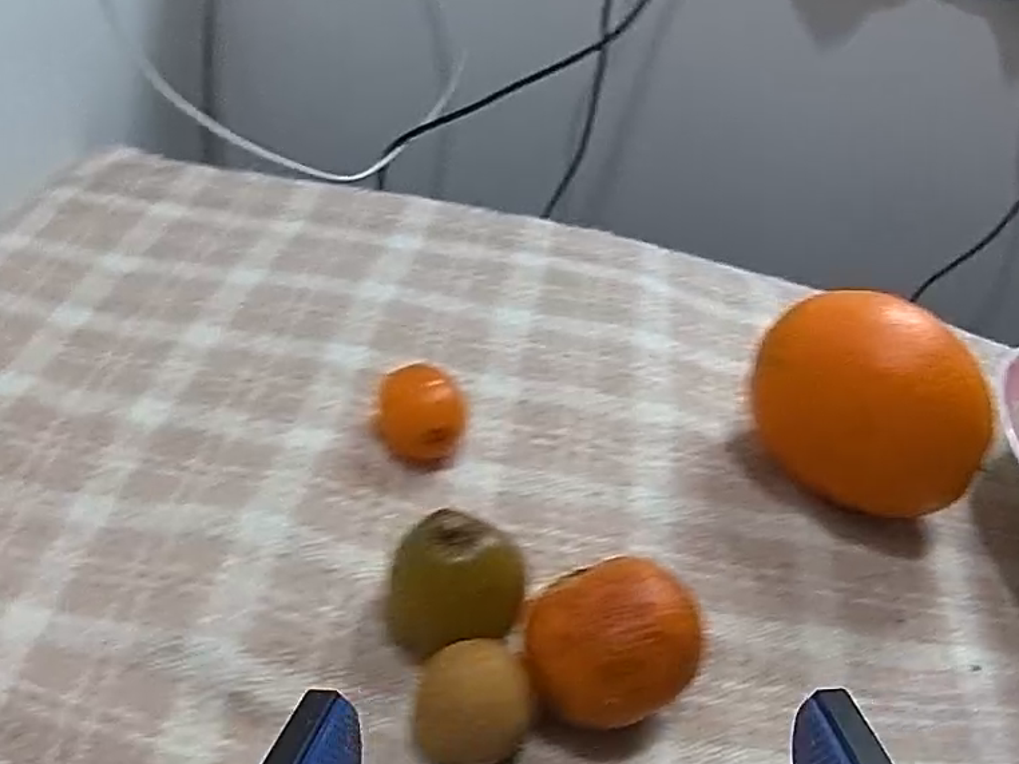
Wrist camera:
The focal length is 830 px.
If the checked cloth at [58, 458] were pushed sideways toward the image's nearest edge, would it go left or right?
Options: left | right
left
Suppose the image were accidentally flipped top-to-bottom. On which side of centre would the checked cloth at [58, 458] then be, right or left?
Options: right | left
left
